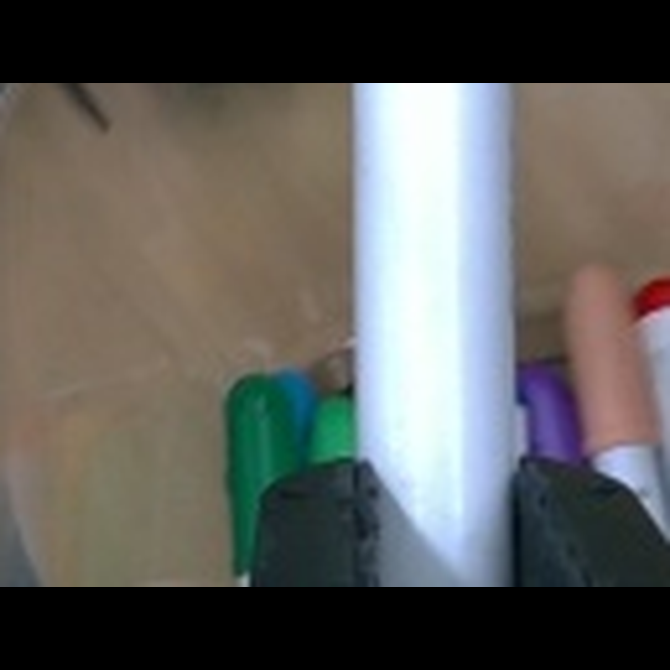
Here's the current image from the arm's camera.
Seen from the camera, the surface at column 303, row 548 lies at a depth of 8.3 centimetres.
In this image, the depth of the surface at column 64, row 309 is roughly 20.6 centimetres.
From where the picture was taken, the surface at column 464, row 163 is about 10.0 centimetres away.
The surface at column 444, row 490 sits 9.4 centimetres from the camera.
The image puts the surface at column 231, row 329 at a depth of 28.9 centimetres.
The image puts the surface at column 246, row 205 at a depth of 26.2 centimetres.
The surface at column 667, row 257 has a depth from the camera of 28.4 centimetres.
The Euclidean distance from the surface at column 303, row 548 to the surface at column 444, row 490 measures 1.6 centimetres.
